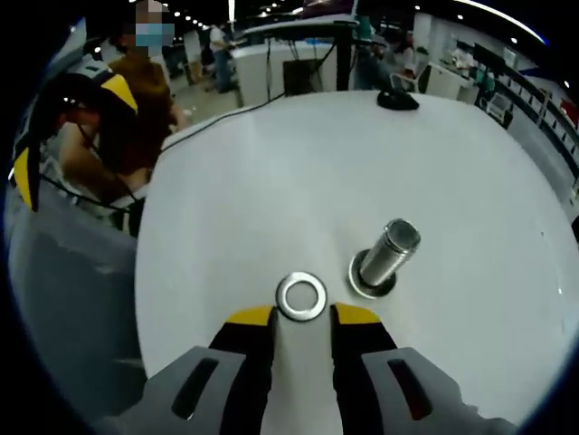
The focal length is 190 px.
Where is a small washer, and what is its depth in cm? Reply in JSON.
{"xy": [294, 278], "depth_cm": 13.6}
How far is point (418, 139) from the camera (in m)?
0.237
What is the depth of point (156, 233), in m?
0.168
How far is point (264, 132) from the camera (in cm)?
25.3
